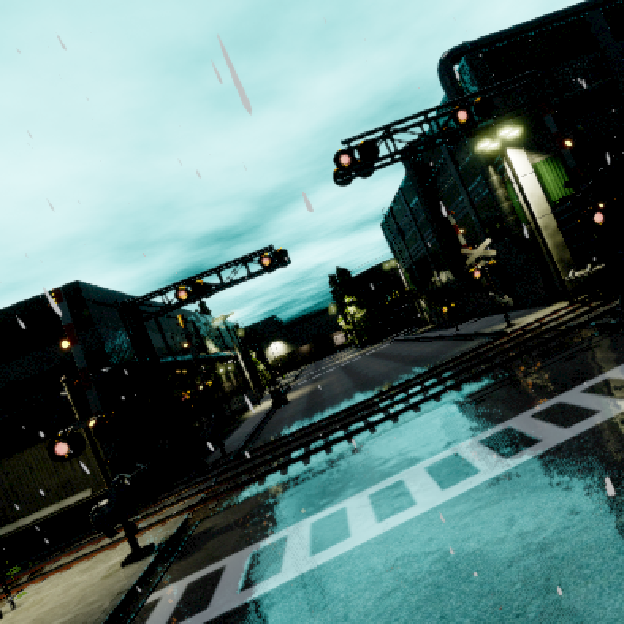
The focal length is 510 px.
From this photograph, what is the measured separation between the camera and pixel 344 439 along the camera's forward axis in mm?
17423

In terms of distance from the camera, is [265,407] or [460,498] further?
[265,407]

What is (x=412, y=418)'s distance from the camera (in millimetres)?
16691

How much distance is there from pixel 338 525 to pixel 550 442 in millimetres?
4631

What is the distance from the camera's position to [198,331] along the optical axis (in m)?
48.8

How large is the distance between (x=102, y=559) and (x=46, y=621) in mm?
3737

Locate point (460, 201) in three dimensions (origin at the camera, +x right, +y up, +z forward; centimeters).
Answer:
(1137, 835, 3704)

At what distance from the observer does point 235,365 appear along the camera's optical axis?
59648mm

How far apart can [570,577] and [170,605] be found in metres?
8.22

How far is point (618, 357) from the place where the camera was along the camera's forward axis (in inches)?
503

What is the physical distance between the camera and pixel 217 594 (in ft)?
32.9

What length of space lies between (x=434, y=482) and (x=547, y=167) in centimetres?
2296

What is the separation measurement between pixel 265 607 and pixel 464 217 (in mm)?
33695

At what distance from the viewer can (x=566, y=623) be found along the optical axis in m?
4.80

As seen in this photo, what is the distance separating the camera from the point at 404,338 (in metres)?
60.9

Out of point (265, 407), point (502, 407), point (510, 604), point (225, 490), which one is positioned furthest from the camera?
point (265, 407)

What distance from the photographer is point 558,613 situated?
4.98 metres

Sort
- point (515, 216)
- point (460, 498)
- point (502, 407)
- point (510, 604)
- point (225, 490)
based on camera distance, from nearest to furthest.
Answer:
point (510, 604) < point (460, 498) < point (502, 407) < point (225, 490) < point (515, 216)

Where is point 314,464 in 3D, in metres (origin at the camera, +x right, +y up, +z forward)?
(0.20, -4.95, 16.66)

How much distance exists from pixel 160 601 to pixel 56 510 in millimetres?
12319

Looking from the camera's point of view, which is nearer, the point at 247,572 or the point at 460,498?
the point at 460,498

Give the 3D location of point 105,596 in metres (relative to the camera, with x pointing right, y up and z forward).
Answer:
(-4.54, -6.44, 12.47)

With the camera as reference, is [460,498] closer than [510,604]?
No
